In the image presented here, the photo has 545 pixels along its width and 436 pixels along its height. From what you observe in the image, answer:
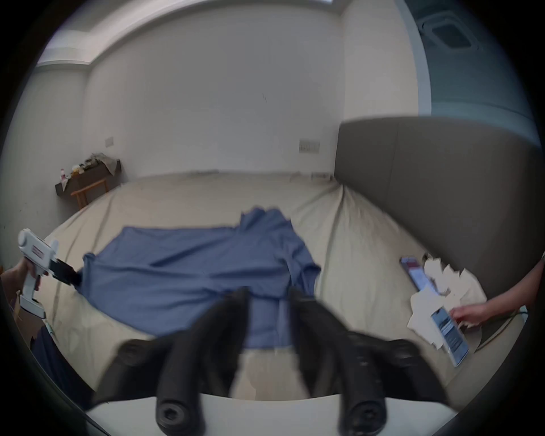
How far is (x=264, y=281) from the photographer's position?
33.6 centimetres

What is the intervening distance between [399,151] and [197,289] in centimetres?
88.4

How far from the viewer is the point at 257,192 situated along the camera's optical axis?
863mm

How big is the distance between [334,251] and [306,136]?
1.12 metres

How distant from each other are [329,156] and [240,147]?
2.553ft

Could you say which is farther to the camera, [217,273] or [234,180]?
[234,180]

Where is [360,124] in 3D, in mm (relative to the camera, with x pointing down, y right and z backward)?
(-610, 571, -832)

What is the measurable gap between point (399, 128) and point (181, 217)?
1.02 metres

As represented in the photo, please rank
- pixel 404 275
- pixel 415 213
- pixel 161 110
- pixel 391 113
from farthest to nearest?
pixel 161 110 → pixel 391 113 → pixel 415 213 → pixel 404 275

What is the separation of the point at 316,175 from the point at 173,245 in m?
1.20

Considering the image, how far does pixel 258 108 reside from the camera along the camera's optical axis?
1116 millimetres

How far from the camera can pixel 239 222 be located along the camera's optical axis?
55.5cm

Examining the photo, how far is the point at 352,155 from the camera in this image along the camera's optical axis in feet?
3.21

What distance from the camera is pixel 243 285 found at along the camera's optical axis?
0.32 metres

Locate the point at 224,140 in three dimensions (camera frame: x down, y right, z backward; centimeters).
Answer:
(-66.0, -40.8, -122.6)

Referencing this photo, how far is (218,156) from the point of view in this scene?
4.219ft

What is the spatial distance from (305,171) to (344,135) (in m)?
0.47

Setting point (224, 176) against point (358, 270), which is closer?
point (358, 270)

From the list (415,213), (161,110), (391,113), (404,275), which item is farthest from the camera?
(161,110)

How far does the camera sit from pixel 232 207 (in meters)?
0.67

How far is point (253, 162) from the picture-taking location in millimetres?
1328

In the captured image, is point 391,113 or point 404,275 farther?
point 391,113

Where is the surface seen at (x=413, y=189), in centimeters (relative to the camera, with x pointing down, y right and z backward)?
(-11.6, 56.3, -47.7)
